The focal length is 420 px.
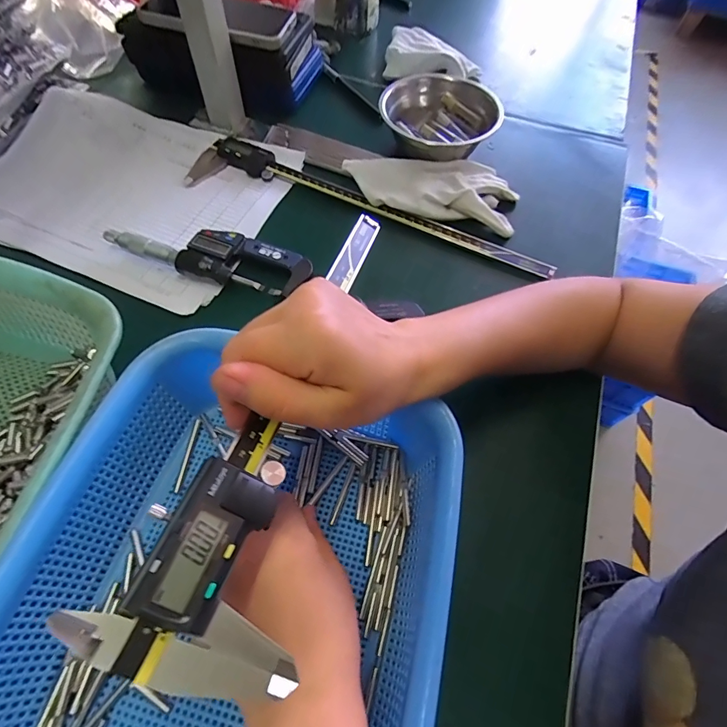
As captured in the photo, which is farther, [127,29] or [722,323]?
[127,29]

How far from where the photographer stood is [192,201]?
0.427 m

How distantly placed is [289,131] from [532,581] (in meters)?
0.537

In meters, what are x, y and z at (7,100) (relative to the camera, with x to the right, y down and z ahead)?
(-0.362, -0.267, 0.428)

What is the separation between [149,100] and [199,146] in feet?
0.426

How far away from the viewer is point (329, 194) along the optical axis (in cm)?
43.4

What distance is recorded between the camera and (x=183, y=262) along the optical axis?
0.369 metres

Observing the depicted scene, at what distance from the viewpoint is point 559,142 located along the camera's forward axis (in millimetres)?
495

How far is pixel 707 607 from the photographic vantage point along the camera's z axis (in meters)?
0.200

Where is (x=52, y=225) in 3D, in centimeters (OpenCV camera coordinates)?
(-29.4, -13.0, 39.8)

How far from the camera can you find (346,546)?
0.272m

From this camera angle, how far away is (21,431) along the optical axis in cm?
28.7

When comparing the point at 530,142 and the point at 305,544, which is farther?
the point at 530,142

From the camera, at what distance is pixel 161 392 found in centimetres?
27.4

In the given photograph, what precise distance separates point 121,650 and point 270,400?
0.321 ft

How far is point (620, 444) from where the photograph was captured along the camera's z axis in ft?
3.335

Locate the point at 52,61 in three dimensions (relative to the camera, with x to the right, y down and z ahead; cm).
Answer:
(-33.7, -32.8, 45.8)

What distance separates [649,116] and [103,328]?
2022mm

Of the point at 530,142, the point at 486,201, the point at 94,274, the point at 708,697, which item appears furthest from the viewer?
the point at 530,142

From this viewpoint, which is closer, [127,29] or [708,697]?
[708,697]

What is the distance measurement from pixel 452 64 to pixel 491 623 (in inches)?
24.39

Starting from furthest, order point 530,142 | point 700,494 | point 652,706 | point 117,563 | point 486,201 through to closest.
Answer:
point 700,494, point 530,142, point 486,201, point 117,563, point 652,706

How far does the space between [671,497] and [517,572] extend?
0.796m
